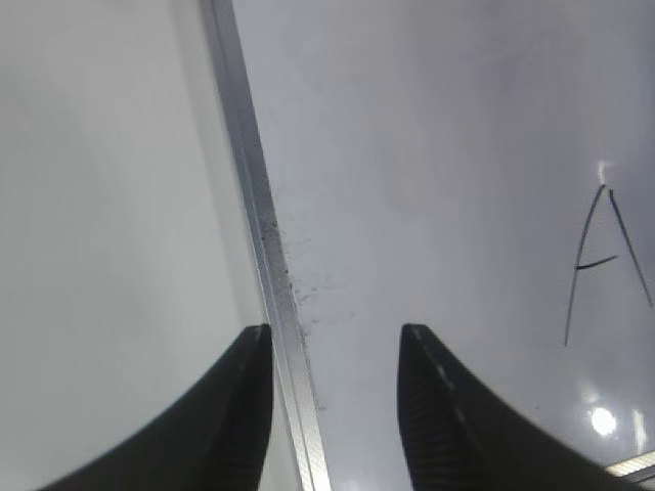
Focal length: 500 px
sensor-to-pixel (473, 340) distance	31.6 centimeters
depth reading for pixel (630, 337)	34.1 centimeters
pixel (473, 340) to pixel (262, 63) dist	20.8 centimeters
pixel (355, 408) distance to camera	30.4 centimeters
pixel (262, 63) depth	27.8 centimeters
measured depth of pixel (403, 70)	29.5 centimeters
